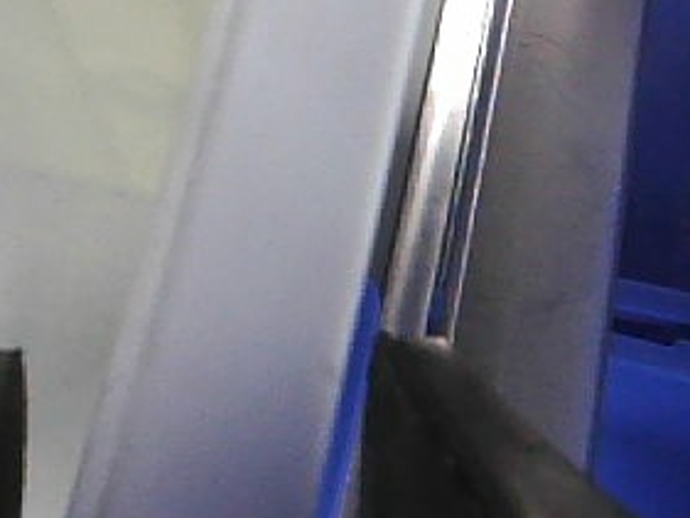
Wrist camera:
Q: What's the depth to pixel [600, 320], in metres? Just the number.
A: 0.30
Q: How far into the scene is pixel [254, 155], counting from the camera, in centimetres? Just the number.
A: 10
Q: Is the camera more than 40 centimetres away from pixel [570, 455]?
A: Nope.
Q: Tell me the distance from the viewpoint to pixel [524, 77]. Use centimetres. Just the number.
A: 33
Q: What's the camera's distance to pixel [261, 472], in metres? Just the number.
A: 0.10
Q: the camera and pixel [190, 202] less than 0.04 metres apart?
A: Nope.
